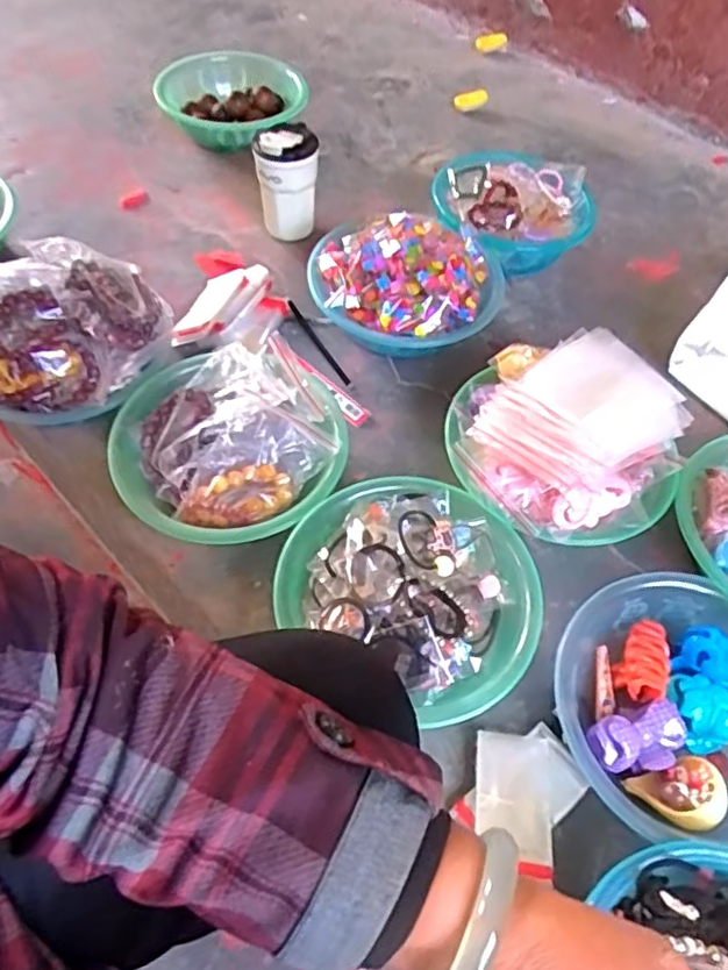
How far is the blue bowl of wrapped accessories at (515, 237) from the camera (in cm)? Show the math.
Opposite edges: (433, 205), (596, 206)
Real size: about 22.7 cm
Size in pixels = sqrt((596 - 433)^2 + (206 - 205)^2) = 163 px
Focal length: about 700 px
Distance = focal length * real size / size in pixels = 700 * 22.7 / 163 = 97.5 cm
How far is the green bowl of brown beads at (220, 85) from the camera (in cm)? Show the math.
Opposite edges: (152, 93), (309, 93)
Real size: about 24.7 cm
Size in pixels = 309 - 152 = 157 px
Distance = focal length * real size / size in pixels = 700 * 24.7 / 157 = 110.1 cm
